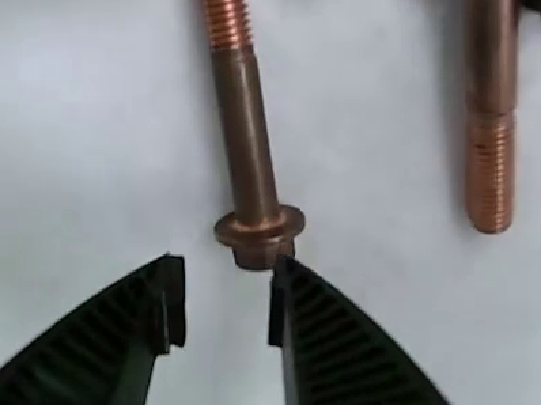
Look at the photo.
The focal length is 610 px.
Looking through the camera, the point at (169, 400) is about 0.173 metres away.
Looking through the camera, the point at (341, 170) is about 0.151 metres away.
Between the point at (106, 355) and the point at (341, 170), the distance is 0.075 metres.
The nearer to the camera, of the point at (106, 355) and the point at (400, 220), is the point at (106, 355).
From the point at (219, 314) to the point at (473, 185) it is 0.071 metres.
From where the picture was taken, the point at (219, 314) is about 0.164 metres away.
